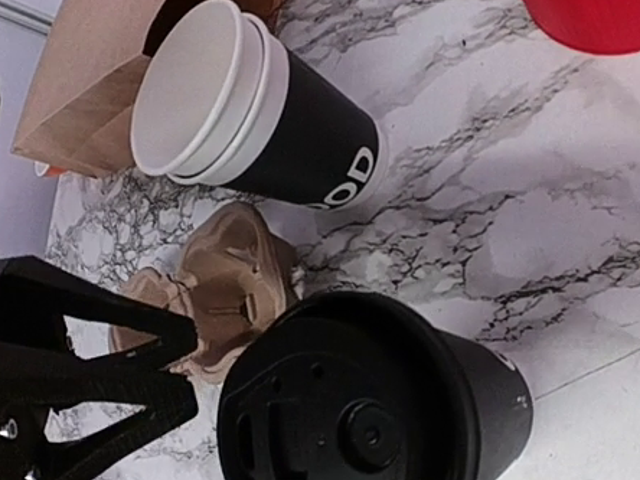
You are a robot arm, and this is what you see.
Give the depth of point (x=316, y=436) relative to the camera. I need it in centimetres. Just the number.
13.1
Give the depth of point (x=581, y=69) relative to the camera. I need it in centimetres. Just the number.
21.8
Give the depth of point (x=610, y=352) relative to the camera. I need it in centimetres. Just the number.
18.5
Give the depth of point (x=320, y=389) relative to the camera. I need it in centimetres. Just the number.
13.3
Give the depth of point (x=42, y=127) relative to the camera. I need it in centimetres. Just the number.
42.5
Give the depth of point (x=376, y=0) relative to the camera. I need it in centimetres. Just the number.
32.6
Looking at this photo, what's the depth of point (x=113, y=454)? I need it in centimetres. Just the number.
14.8
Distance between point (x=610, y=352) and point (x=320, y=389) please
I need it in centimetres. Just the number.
13.5
